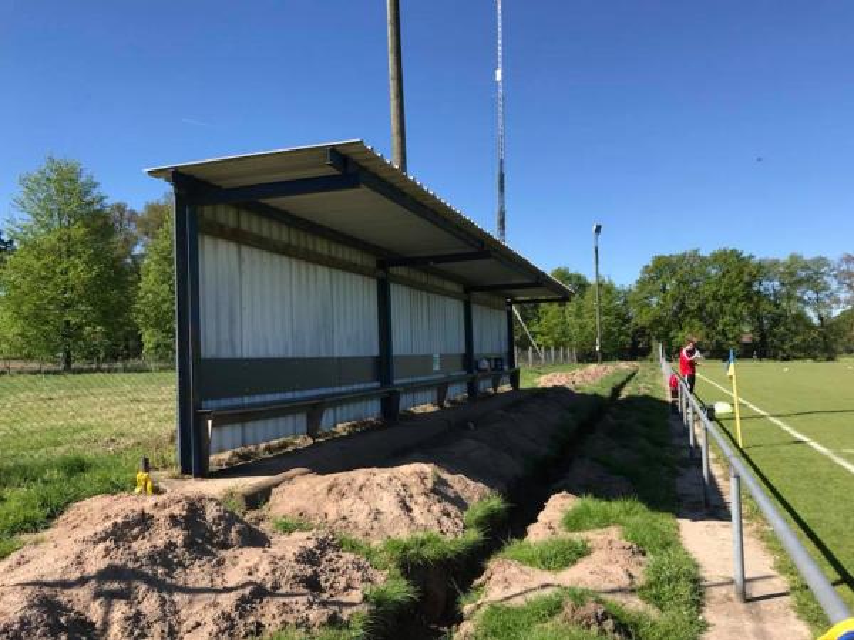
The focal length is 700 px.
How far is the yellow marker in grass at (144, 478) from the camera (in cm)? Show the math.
Edges: (146, 456), (144, 494)
Physical size ≈ 33.1 cm
Size in the image = √((146 − 144)² + (494 − 456)²) = 38 px
Distance = focal length × physical size ÷ size in the image = 700 × 33.1 ÷ 38 = 609.7 cm
